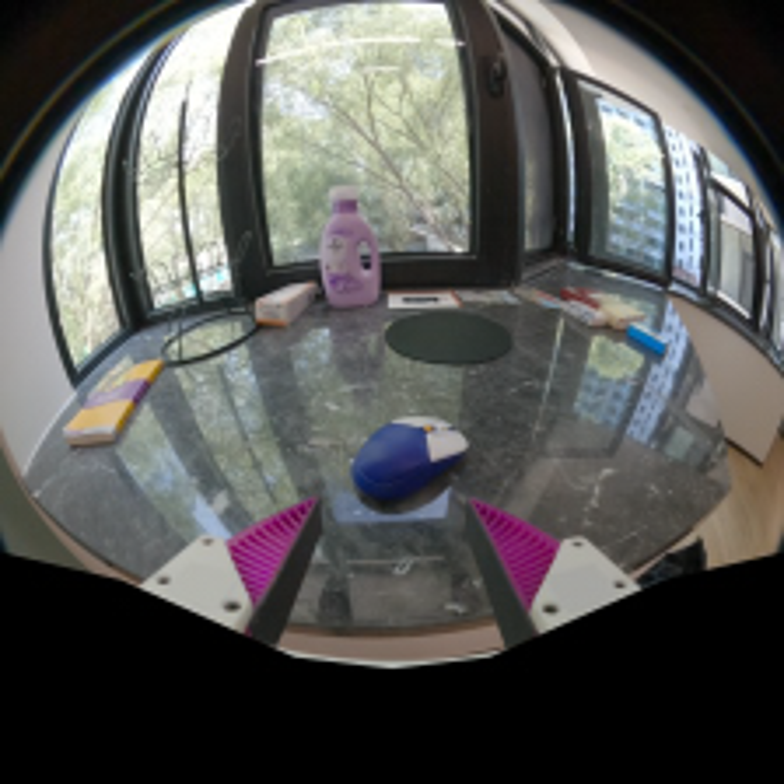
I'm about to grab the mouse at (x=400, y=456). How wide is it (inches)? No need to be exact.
My estimate is 2 inches.
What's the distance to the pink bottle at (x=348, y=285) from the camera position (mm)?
Depth: 623 millimeters.
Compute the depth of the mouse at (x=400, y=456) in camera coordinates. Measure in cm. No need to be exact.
The camera is 24 centimeters from the mouse at (x=400, y=456).
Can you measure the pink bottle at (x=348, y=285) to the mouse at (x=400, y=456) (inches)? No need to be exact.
19 inches or so.
